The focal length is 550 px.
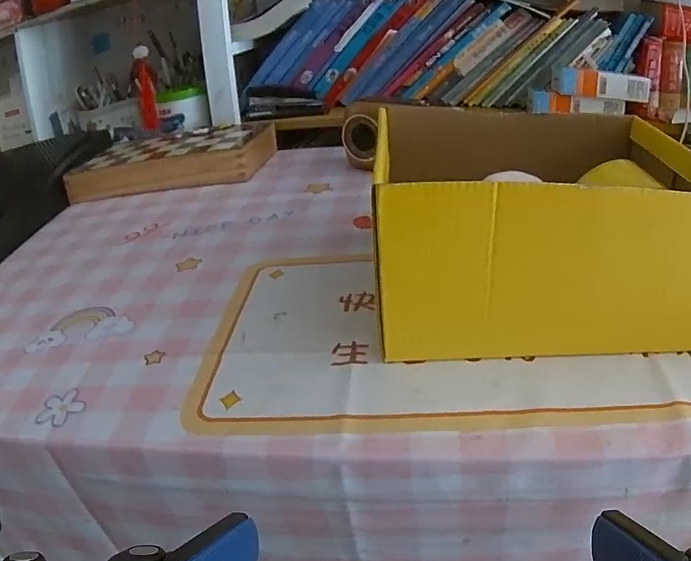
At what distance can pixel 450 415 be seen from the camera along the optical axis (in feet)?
0.968

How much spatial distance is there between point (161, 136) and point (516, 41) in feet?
1.811

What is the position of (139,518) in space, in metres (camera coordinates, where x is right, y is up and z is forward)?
(-0.142, -0.150, 0.325)

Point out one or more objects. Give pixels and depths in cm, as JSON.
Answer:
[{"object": "yellow cardboard box", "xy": [562, 267], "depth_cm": 29.8}, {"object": "pink checked tablecloth", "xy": [130, 289], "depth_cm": 46.9}]

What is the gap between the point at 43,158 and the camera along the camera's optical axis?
794mm

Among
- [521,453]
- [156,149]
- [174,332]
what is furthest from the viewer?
[156,149]

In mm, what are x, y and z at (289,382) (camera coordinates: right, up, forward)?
(-35, -62, 334)

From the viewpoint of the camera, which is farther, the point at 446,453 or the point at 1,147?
the point at 1,147

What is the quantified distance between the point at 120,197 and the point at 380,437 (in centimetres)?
57.8

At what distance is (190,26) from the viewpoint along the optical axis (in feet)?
3.225

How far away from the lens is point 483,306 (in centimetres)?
31.5

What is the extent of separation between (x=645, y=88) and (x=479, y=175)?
1.439ft

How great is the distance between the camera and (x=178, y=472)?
11.70 inches

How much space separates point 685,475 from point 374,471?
0.177 m

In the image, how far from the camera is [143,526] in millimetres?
329

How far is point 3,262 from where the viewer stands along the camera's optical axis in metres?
0.590

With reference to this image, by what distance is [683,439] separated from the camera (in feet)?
0.841

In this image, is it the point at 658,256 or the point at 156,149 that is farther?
the point at 156,149
